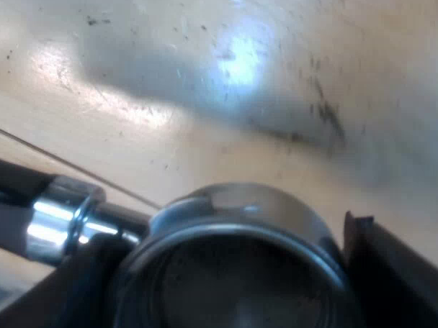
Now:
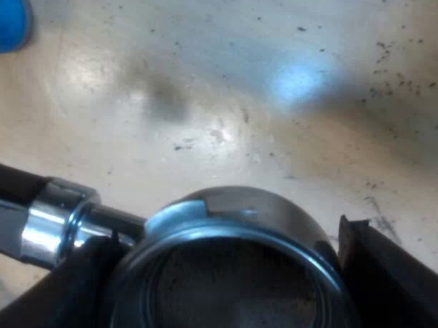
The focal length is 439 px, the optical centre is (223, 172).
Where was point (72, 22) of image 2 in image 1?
out of view
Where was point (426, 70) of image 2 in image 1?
out of view
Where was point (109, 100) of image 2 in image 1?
out of view
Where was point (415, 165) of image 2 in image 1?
[356, 57]
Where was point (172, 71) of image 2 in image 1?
out of view
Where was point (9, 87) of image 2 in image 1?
out of view
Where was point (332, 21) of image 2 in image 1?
out of view
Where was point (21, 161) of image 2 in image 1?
out of view
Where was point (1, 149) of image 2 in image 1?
out of view
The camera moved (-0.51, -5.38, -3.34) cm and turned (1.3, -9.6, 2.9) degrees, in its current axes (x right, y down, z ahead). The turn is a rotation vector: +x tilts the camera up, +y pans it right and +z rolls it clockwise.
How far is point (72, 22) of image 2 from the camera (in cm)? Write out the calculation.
Match in image 1: out of view, so can't triangulate
Depth by eye ~ 28.5 cm
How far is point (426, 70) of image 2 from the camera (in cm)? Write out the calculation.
Match in image 1: out of view, so can't triangulate
Depth by eye ~ 23.3 cm
